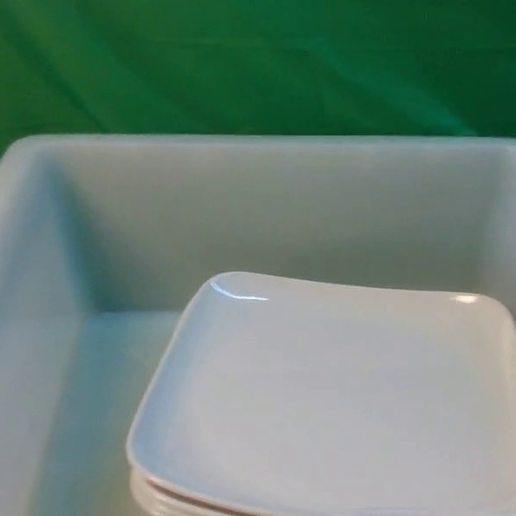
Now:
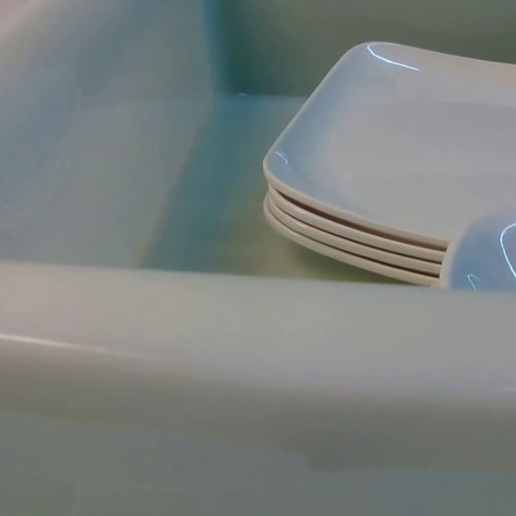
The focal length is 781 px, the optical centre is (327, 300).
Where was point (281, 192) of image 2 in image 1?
[146, 479]
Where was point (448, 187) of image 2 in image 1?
[300, 439]
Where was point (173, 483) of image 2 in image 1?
out of view
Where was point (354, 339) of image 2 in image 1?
out of view
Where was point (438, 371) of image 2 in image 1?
out of view
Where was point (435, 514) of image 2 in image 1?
out of view
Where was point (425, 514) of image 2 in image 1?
out of view
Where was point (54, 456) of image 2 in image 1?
out of view
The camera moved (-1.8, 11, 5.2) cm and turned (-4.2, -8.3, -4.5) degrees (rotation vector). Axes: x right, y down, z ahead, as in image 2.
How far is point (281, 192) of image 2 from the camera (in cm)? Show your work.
In image 1: (146, 479)
Lens distortion: small
With the camera's turn undone = (146, 479) rotated by (4.2, 8.3, 4.5) degrees = (253, 406)
Parallax in y = 406 - 192 = 214 px
Pixels from centre = 406 - 300 = 106 px
Depth = (focal length * move down - pixels from centre * move ahead) / parallax = (781 * 11 - 106 * 5.2) / 214 = (8591 - 551.2) / 214 = 8039.8 / 214 = 37.6 cm
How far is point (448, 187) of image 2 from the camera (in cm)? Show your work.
In image 1: (300, 439)
Lens distortion: small
With the camera's turn undone = (300, 439) rotated by (4.2, 8.3, 4.5) degrees = (405, 383)
Parallax in y = 383 - 187 = 196 px
Pixels from centre = 383 - 300 = 83 px
Depth = (focal length * move down - pixels from centre * move ahead) / parallax = (781 * 11 - 83 * 5.2) / 196 = (8591 - 431.6) / 196 = 8159.4 / 196 = 41.6 cm
